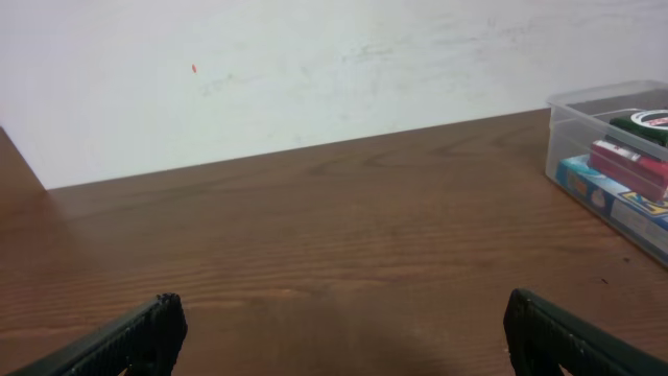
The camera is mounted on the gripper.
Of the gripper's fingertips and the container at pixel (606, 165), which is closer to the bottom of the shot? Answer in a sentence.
The gripper's fingertips are closer to the bottom edge than the container at pixel (606, 165).

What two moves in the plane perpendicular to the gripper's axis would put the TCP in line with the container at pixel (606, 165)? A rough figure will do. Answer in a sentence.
Move 28 cm right and 6 cm down.

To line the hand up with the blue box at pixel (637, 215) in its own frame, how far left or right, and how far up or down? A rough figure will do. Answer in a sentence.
You'd move 28 cm right and 9 cm down.

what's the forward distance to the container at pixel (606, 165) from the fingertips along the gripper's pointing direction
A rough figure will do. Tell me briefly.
Approx. 25 cm.

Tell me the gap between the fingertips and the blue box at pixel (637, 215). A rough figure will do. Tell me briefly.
35 cm away.

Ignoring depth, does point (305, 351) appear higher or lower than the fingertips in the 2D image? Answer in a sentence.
Point (305, 351) is lower in the 2D image.

